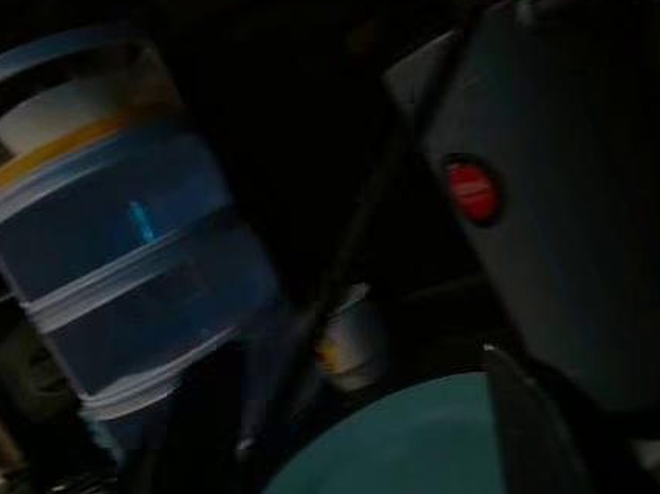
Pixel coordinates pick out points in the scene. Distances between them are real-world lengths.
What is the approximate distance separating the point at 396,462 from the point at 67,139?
396 mm

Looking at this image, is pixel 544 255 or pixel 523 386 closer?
pixel 523 386

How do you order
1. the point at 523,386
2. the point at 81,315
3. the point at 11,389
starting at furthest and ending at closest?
the point at 11,389 → the point at 81,315 → the point at 523,386

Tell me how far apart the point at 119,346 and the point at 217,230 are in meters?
0.147

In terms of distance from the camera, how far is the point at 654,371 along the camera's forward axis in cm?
36.3

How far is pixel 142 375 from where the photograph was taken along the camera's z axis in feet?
1.854

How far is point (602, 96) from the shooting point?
33.3 centimetres

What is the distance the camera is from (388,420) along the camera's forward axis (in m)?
0.489

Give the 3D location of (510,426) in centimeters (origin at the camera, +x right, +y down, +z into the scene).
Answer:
(2.9, 2.9, 9.9)

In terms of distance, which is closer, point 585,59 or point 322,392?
point 585,59

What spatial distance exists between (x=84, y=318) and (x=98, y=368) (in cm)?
5.1

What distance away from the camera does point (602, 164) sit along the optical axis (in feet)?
1.110

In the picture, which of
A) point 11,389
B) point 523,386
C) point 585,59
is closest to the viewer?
point 523,386

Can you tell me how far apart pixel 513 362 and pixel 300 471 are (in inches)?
15.73

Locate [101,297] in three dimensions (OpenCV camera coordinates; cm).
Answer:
(-20.6, 4.5, 55.1)

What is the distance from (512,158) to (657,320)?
127 mm

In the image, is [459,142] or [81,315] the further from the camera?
[81,315]

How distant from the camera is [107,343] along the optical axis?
1.856 ft

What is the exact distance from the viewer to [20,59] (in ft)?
1.787

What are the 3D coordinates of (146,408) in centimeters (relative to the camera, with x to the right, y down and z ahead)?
(-17.0, 14.8, 56.2)

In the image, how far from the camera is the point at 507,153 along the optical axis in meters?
0.347

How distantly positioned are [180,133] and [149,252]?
0.126 meters

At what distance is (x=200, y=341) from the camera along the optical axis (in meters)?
0.596
